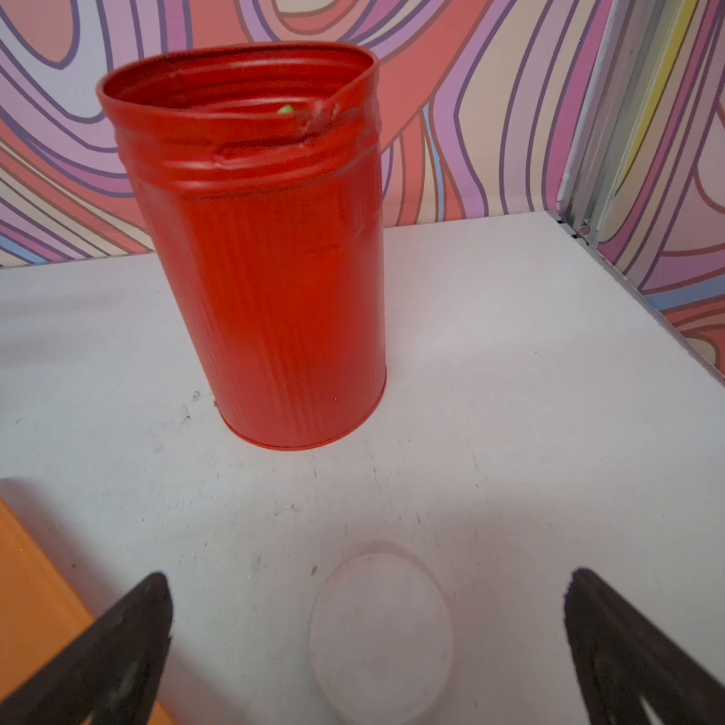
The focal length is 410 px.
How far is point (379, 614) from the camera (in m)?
0.155
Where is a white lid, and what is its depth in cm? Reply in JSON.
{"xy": [382, 625], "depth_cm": 15.2}
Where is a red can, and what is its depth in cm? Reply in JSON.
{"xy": [244, 127], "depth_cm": 12.1}
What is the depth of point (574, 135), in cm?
40.1
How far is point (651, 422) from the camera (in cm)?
23.0
